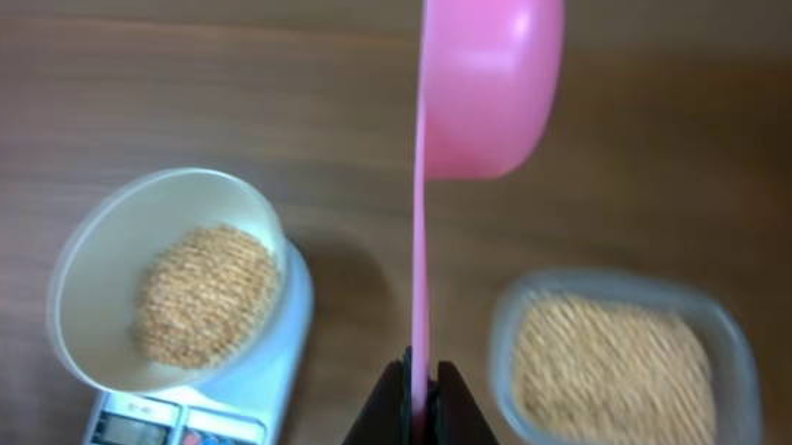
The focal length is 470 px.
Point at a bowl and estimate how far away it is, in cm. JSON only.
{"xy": [604, 285], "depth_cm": 33.3}
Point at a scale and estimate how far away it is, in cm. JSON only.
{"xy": [202, 429], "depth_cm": 36.5}
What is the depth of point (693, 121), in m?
0.462
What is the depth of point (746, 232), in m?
0.410
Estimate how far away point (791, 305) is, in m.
0.381
